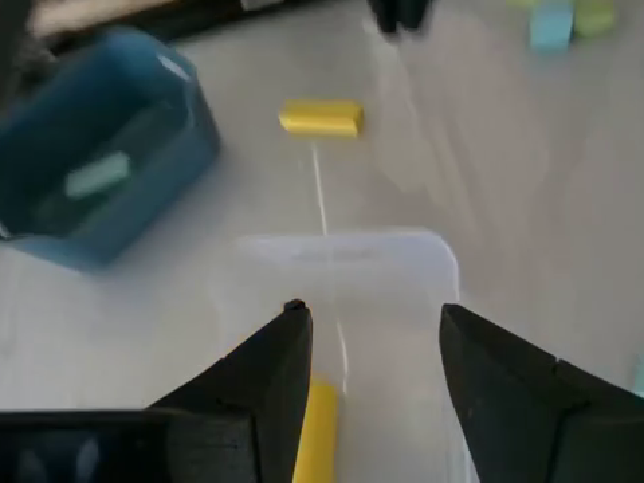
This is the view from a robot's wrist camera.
If I'm looking through this camera, how far away is the yellow block seen at 322,118 (centimeters)? Round it. Digits only.
=> 39
For this image, is pixel 246,169 less than 50 centimetres away from the camera? Reply YES or NO.
=> YES
Estimate how far from the lens pixel 401,130 is. Give it in centimeters. Round it. Digits only.
=> 37
Depth to pixel 176,126, please. Give it in centimeters. Round it. Digits only.
=> 44
